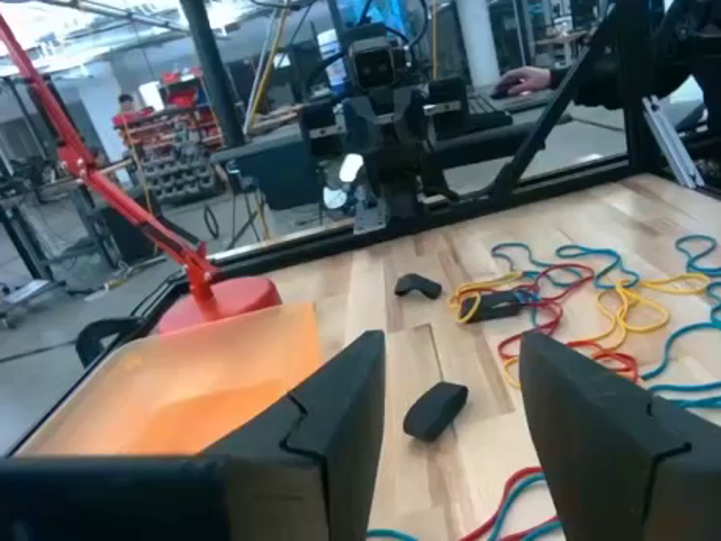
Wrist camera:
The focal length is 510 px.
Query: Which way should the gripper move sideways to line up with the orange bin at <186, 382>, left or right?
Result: left
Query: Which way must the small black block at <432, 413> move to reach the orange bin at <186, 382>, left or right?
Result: left
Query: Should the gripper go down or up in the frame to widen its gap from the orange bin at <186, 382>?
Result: up
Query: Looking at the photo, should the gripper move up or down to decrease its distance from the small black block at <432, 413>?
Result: down
